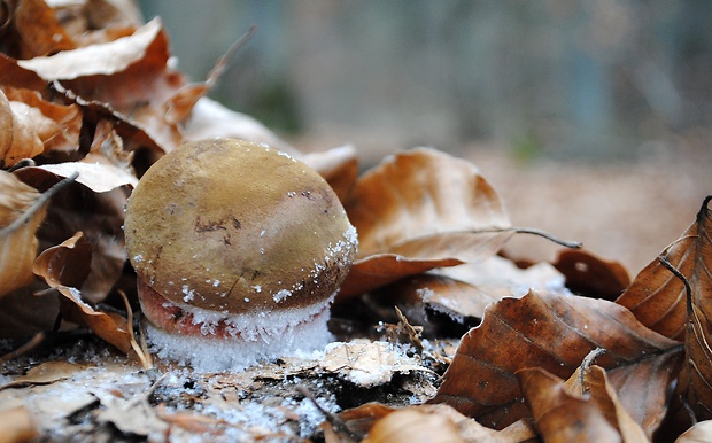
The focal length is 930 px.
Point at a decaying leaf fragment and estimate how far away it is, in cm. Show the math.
Position in the image: (539, 347)
Endpoints: (438, 390), (635, 319)
Size in pixels = √((635 - 438)² + (390 - 319)²) = 209 px
True size ≈ 4.7 cm
Distance from the camera = focal length × true size / size in pixels = 930 × 4.7 / 209 = 20.9 cm
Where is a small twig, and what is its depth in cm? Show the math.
Position in the image: (133, 342)
Endpoints: (120, 290), (147, 370)
Size in pixels = √((147 - 120)² + (370 - 290)²) = 84 px
True size ≈ 1.9 cm
Distance from the camera = focal length × true size / size in pixels = 930 × 1.9 / 84 = 21.0 cm
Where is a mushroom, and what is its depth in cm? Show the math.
Position in the image: (237, 254)
Endpoints: (202, 141), (267, 357)
Size in pixels = √((267 - 202)² + (357 - 141)²) = 226 px
True size ≈ 4.9 cm
Distance from the camera = focal length × true size / size in pixels = 930 × 4.9 / 226 = 20.2 cm
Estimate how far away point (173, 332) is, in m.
0.207
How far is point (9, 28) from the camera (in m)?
0.268
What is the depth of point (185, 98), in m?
0.280
